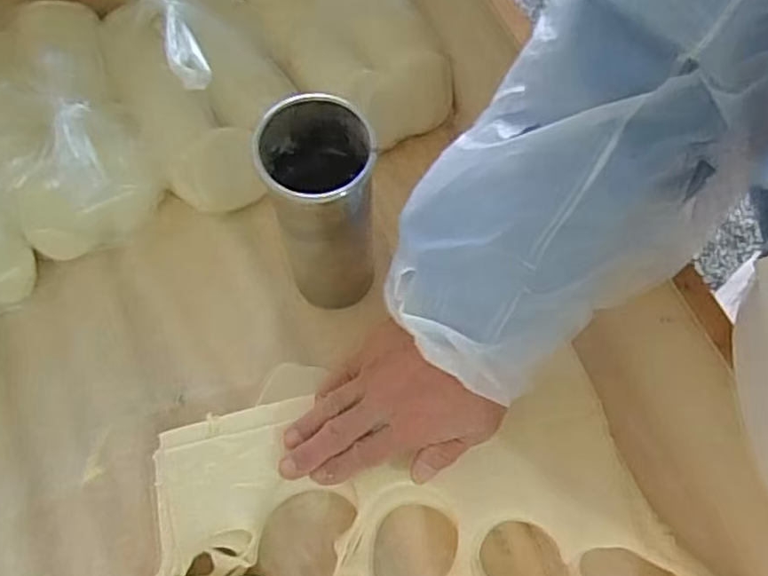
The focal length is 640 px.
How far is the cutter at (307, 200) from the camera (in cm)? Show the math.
Edge pixels: (291, 95), (360, 300)
True span across the view ≈ 14.1 cm
Span in pixels = √((360 − 291)² + (300 − 95)²) = 216 px
Distance from the camera = focal length × true span / span in pixels = 640 × 14.1 / 216 = 41.8 cm
